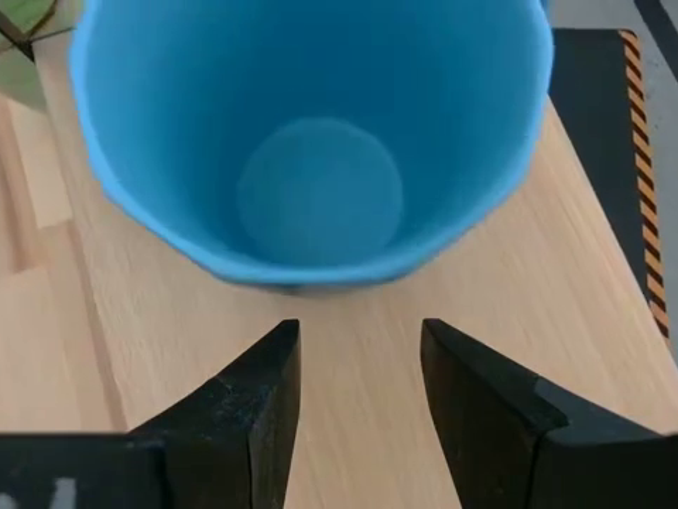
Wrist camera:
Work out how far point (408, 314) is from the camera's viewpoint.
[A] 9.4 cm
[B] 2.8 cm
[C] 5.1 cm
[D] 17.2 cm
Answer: D
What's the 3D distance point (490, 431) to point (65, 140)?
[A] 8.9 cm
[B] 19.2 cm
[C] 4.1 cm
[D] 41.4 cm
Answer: B
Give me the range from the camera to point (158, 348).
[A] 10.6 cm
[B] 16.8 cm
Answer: B
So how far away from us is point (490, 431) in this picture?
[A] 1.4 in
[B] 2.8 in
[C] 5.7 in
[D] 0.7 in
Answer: B
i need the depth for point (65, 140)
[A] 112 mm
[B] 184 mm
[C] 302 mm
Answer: B
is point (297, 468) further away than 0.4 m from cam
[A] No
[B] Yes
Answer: A
